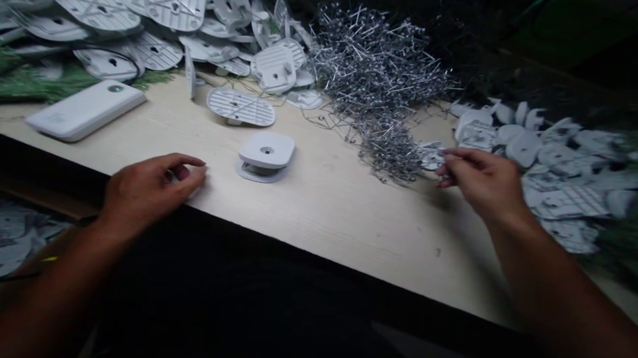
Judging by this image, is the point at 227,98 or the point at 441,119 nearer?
the point at 227,98

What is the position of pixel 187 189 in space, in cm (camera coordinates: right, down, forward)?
(-16.9, 1.7, 27.7)

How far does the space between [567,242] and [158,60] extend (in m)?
0.896

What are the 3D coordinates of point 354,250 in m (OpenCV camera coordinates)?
(0.053, 0.143, 0.359)

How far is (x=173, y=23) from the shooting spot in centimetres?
33.4

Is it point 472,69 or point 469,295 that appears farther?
point 472,69

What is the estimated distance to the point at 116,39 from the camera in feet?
1.124

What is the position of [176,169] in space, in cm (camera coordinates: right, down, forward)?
(-21.5, -2.1, 32.0)

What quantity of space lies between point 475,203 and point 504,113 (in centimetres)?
44.7

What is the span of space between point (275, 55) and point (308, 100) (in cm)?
13.9

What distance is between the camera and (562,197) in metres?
0.475

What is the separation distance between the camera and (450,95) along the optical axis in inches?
22.14

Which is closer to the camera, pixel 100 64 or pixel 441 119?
pixel 100 64

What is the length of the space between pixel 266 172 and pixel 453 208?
0.365 m

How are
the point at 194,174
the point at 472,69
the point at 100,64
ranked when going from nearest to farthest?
the point at 194,174, the point at 100,64, the point at 472,69

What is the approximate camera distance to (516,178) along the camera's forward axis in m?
0.294

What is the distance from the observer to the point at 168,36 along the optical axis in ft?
1.204

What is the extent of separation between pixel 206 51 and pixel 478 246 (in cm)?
69.1

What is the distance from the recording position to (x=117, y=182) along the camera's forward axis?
24.2 cm

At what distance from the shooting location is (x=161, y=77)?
38.8 centimetres

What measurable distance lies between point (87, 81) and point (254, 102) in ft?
0.915

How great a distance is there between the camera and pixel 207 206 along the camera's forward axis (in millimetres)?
324

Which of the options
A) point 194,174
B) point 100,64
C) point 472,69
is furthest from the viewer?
point 472,69
